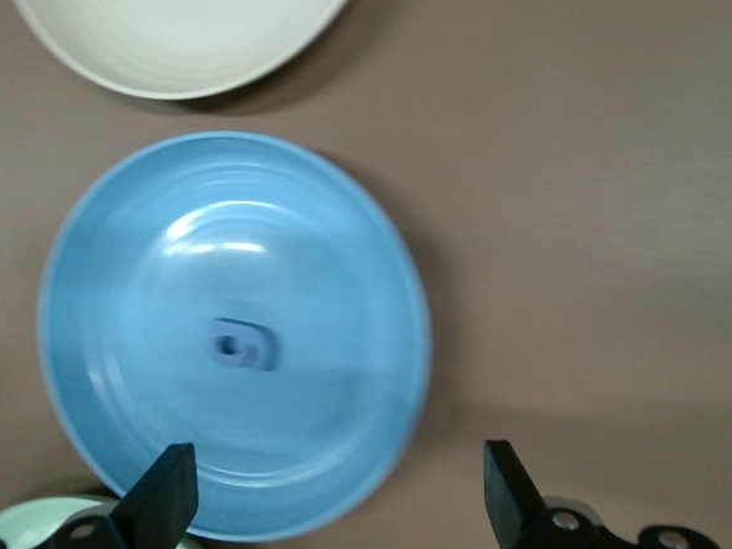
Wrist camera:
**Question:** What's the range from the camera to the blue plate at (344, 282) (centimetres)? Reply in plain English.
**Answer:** Looks like 24 cm.

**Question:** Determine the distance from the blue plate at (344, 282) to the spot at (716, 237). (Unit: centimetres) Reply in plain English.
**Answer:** I get 17 cm.

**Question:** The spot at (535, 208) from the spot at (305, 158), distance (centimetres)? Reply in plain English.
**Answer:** approx 11 cm

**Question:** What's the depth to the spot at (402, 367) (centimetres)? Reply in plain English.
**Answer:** 23 cm or so.

